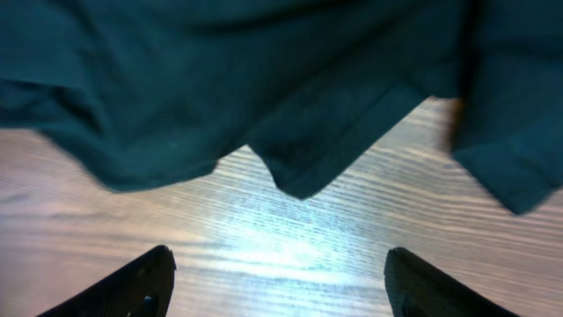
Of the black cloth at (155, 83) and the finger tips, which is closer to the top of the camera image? The black cloth at (155, 83)
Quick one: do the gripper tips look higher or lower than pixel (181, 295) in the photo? Higher
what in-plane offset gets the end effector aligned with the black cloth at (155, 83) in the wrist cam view Left 86 millimetres, up 36 millimetres
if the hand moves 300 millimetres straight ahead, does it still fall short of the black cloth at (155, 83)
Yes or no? No
